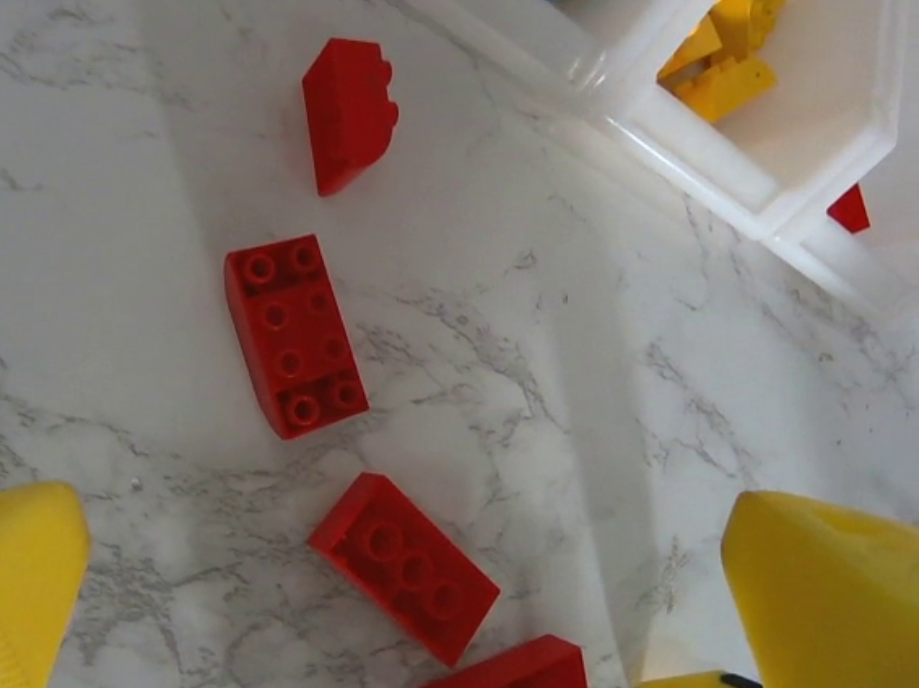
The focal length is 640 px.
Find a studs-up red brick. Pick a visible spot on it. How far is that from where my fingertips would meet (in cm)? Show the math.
Where the fingertips would meet: at (402, 517), depth ≈ 9.5 cm
Studs-up red brick: at (296, 334), depth ≈ 21.0 cm
Forward = object depth − fingertip depth = 21.0 − 9.5 = 11.5 cm
Right of the fingertips ≈ -3.4 cm
Down from the fingertips ≈ -2.5 cm
Distance = √(forward² + right² + down²) = √(11.5² + (-3.4)² + (-2.5)²) = 12.2 cm
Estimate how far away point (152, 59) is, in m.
0.222
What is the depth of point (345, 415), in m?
0.215
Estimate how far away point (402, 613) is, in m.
0.213
